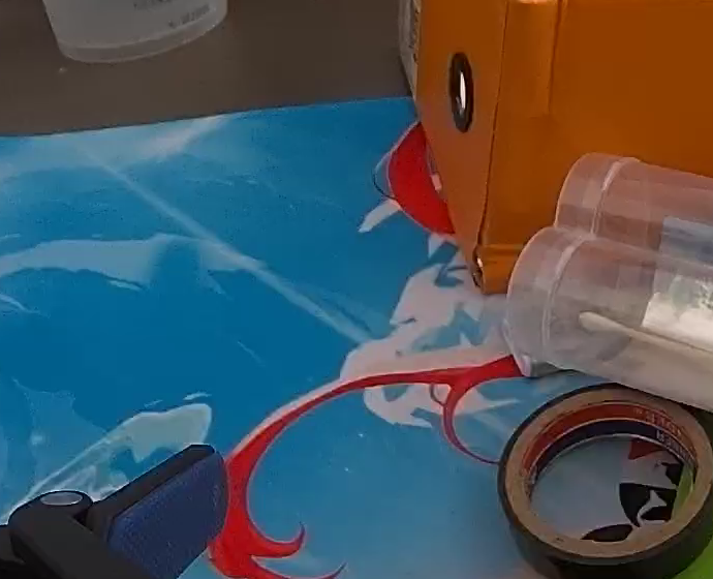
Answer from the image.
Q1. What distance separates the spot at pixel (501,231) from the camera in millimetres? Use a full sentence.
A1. Along the camera's viewing axis, the spot at pixel (501,231) is 242 millimeters out.

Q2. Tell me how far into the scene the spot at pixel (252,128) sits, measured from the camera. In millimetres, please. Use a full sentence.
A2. Seen from the camera, the spot at pixel (252,128) lies at a depth of 347 millimeters.

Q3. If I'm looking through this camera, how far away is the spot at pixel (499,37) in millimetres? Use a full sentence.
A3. The range from the camera to the spot at pixel (499,37) is 203 millimeters.

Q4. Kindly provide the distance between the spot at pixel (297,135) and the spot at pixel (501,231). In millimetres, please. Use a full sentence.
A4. The direct distance between the spot at pixel (297,135) and the spot at pixel (501,231) works out to 133 millimeters.

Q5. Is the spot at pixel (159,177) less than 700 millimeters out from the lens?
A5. Yes

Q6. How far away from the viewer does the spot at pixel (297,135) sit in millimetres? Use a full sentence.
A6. Seen from the camera, the spot at pixel (297,135) lies at a depth of 342 millimeters.

